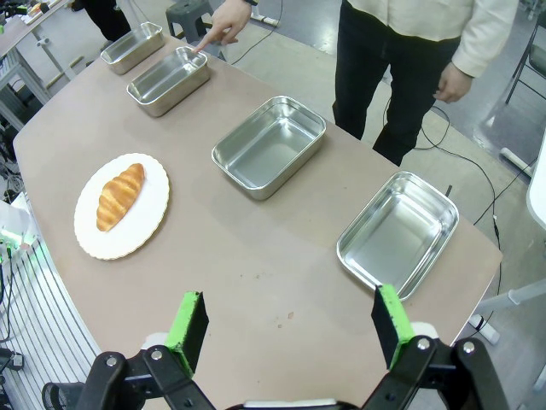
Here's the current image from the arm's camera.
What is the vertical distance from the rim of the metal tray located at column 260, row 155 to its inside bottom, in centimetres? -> 5.3
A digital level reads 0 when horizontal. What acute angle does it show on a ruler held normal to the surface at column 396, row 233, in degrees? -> 89
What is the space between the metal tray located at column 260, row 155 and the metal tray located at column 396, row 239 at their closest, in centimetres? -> 12.7
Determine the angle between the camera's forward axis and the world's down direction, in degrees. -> 27
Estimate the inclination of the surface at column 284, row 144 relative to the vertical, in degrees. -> 87
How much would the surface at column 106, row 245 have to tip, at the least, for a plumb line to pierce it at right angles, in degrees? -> 8
